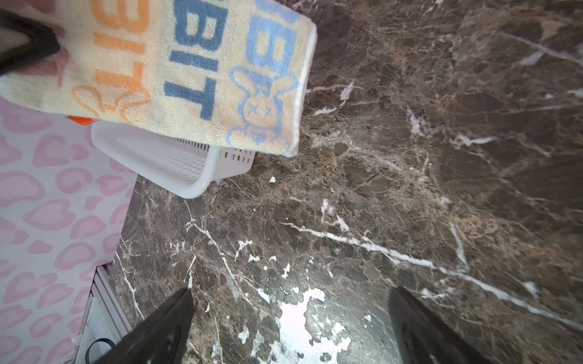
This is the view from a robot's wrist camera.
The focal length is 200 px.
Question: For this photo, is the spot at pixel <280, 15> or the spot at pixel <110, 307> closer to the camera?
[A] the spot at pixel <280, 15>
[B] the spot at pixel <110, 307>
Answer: A

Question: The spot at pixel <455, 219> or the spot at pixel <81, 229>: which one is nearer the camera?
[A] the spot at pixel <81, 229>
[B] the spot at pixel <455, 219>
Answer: B

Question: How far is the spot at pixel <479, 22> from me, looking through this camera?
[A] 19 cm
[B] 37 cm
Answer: A

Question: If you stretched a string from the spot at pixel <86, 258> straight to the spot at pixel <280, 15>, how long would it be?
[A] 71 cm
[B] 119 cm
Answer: A

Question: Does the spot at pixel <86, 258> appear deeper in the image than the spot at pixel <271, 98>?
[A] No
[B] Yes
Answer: B

